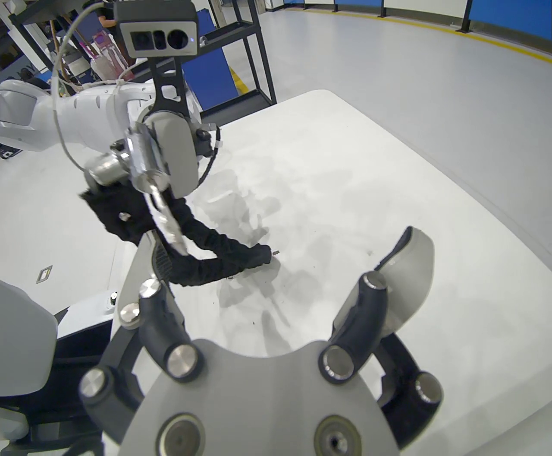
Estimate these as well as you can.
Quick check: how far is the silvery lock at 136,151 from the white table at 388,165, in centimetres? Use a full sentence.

A straight line from the silvery lock at 136,151 to the white table at 388,165 would be 39.8 cm long.

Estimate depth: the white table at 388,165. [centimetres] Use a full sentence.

From the viewpoint of this photo, the white table at 388,165 is 37.1 cm away.

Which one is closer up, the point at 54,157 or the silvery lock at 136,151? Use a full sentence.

Of the point at 54,157 and the silvery lock at 136,151, the shallower in depth is the silvery lock at 136,151.

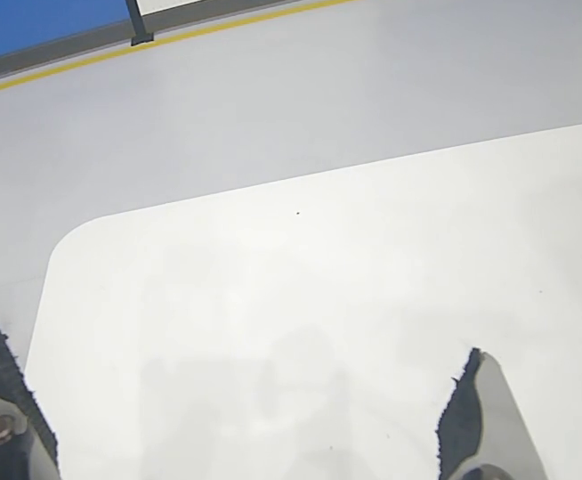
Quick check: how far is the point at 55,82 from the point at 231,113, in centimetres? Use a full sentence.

A straight line from the point at 55,82 to the point at 231,113 would be 130.4 cm long.

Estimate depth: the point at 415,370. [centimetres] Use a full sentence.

From the viewpoint of this photo, the point at 415,370 is 26.9 cm away.

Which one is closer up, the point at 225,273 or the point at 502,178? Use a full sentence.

Of the point at 225,273 and the point at 502,178, the shallower in depth is the point at 225,273.

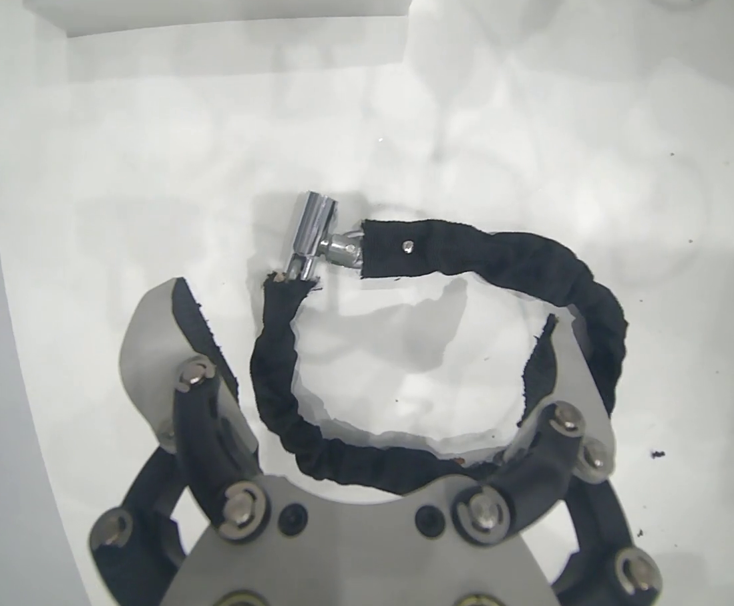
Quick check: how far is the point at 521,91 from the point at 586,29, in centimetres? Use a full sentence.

A straight line from the point at 521,91 to the point at 586,29 would be 5.2 cm long.

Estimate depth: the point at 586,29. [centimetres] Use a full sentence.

From the viewpoint of this photo, the point at 586,29 is 16.7 cm away.

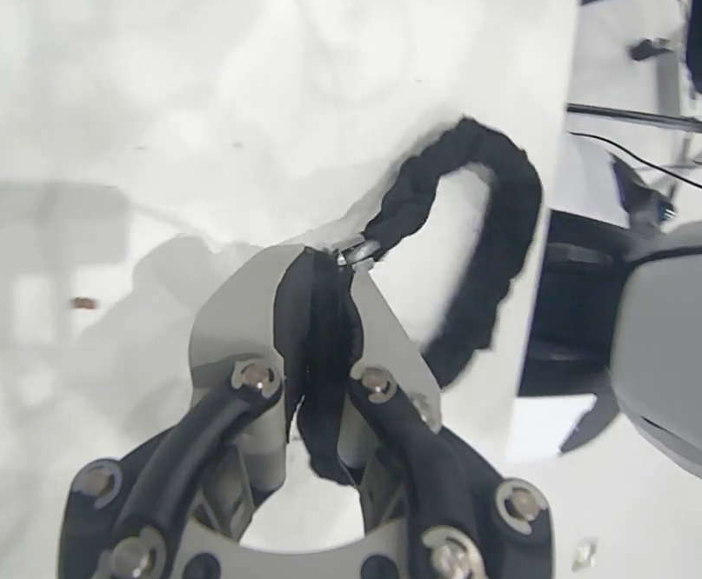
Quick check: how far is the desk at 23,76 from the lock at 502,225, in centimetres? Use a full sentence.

A straight line from the desk at 23,76 to the lock at 502,225 would be 27.9 cm long.

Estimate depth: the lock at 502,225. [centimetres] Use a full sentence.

From the viewpoint of this photo, the lock at 502,225 is 29.1 cm away.

